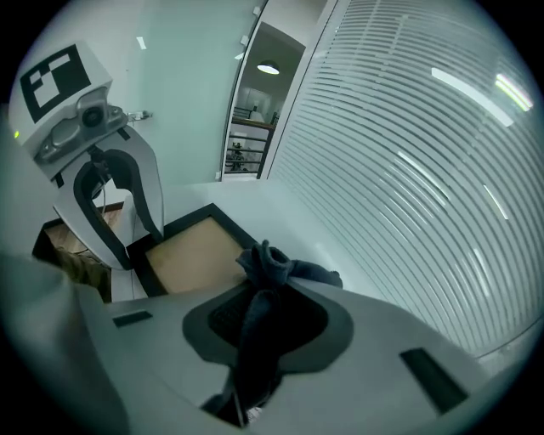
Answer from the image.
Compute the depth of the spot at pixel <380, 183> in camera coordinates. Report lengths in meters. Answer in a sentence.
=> The camera sees the spot at pixel <380, 183> at a depth of 0.250 m.
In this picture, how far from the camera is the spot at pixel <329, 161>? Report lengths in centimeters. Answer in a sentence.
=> Relative to the camera, the spot at pixel <329, 161> sits at a depth of 35.2 cm.
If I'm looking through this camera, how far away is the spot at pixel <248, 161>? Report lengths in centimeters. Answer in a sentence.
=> The spot at pixel <248, 161> sits 200.6 cm from the camera.
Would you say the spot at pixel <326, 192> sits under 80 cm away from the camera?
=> yes
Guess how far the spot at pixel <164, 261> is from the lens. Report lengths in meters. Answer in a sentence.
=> The spot at pixel <164, 261> is at a depth of 0.092 m.
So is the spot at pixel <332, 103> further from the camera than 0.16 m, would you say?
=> yes
